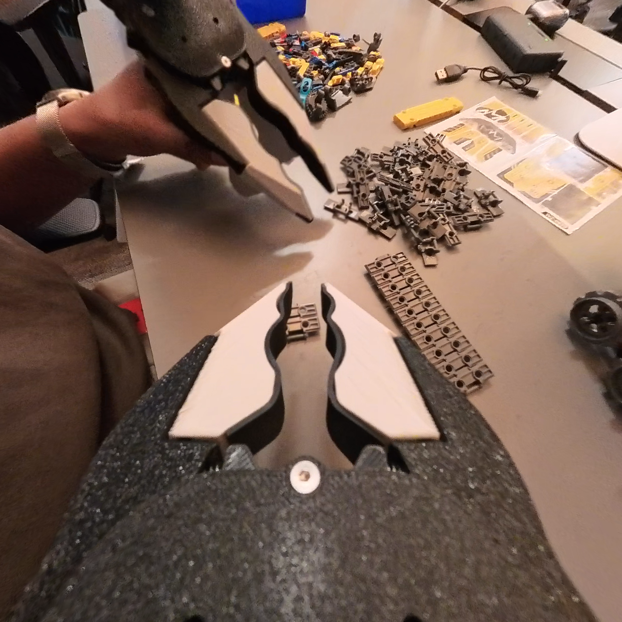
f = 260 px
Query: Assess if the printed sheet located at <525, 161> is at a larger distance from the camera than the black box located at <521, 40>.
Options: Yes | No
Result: No
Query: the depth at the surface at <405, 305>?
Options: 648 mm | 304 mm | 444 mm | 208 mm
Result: 208 mm
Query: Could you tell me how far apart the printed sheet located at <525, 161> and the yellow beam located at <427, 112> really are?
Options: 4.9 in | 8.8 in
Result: 4.9 in
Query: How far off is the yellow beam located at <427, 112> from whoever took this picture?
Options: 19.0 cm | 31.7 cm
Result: 31.7 cm
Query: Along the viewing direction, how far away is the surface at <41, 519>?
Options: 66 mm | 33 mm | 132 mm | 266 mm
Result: 132 mm
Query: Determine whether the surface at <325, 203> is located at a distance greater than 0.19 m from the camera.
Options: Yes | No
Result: Yes
